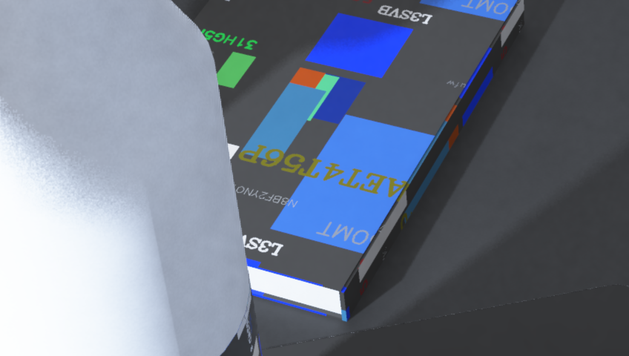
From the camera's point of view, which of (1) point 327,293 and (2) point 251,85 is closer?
(1) point 327,293

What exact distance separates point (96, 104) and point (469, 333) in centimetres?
29.4

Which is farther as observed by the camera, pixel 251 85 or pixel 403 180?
pixel 251 85

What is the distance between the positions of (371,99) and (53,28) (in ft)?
1.206

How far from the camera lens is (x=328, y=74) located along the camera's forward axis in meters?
0.833

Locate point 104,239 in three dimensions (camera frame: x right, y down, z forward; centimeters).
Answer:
(-5.1, 1.5, 48.1)

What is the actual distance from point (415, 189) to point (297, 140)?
5.3 cm

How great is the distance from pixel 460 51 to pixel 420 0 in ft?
0.132

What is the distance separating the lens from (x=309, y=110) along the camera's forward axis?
2.679ft

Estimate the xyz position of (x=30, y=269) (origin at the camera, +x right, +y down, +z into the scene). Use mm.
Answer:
(-70, 22, 484)

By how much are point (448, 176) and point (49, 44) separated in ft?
1.195

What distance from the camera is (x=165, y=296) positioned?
1.653 feet

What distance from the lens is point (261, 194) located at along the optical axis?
78.2cm

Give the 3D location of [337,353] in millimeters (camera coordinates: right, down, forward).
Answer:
(8, 65, 728)

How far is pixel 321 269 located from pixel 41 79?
0.300 m

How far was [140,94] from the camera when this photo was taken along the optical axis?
0.474m

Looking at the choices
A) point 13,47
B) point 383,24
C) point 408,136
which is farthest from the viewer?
point 383,24

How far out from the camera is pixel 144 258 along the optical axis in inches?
19.36

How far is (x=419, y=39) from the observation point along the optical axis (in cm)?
84.4

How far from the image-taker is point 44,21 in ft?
1.508

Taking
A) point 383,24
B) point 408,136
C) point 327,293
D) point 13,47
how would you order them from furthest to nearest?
point 383,24
point 408,136
point 327,293
point 13,47

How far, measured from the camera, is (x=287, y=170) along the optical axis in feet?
2.596

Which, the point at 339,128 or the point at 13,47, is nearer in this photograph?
the point at 13,47
